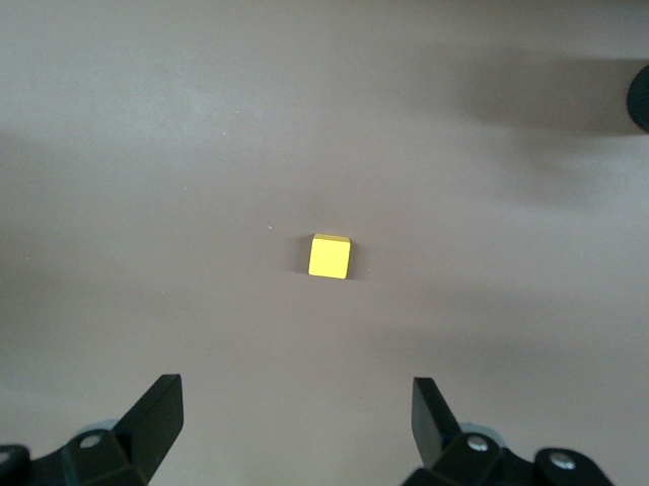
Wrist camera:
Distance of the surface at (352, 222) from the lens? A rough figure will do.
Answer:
56 cm.
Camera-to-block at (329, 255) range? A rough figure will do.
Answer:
About 52 cm.
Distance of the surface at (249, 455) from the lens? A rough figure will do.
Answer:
About 62 cm.
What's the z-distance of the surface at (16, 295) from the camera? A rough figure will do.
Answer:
Looks like 59 cm.
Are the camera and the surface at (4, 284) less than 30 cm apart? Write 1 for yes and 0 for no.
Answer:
0
